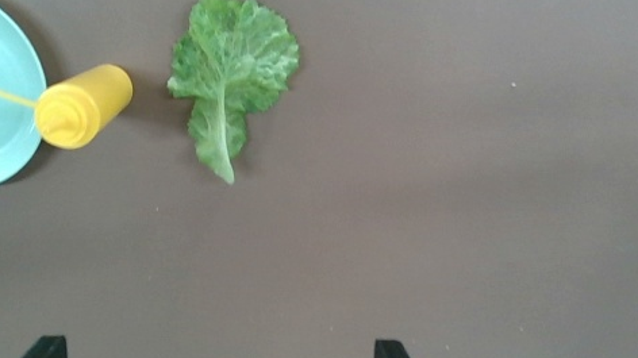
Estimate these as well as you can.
If this image were spun half a turn, would the gripper appear right of the yellow squeeze bottle near (75,108)?
(A) yes
(B) no
B

Turn the image a quarter turn anticlockwise: which of the green lettuce leaf or the yellow squeeze bottle near (75,108) is then nearer the left-hand edge?
(A) the green lettuce leaf
(B) the yellow squeeze bottle
A

In image coordinates where y increases downward, which object has the bigger y value: the yellow squeeze bottle near (75,108) or the green lettuce leaf?
(A) the green lettuce leaf
(B) the yellow squeeze bottle
B

If something struck the yellow squeeze bottle near (75,108) on its left as seen in the photo, would the yellow squeeze bottle near (75,108) move toward the edge or the middle of the frame?
(A) the edge
(B) the middle
B

